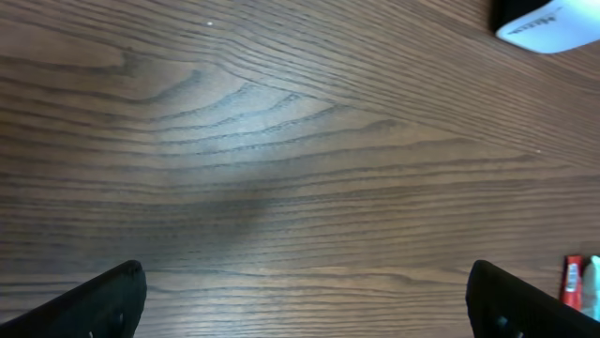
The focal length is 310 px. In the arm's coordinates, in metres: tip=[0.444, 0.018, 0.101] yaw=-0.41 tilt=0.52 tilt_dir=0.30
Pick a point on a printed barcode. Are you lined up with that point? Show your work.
Printed barcode: pixel (572, 271)
Spot straight below the gripper: (232, 203)
Error right in the picture ≈ 0.403 m
Error up in the picture ≈ -0.119 m
Picture right, in the arm's axes = (cos(yaw), sin(yaw)) = (cos(-0.41), sin(-0.41)) = (0.917, -0.399)
Picture up, in the arm's axes = (-sin(yaw), cos(yaw)) = (0.399, 0.917)
Move = error right × picture right + error up × picture up = 0.403 × (0.917, -0.399) + (-0.119) × (0.399, 0.917) = (0.322, -0.270) m
New position = tip + move = (0.444, 0.018) + (0.322, -0.270) = (0.766, -0.252) m
Distance to move = √(0.322² + (-0.270)²) = 0.420 m
Lined up (within 0.02 m)? 0.420 ≥ 0.02, so no
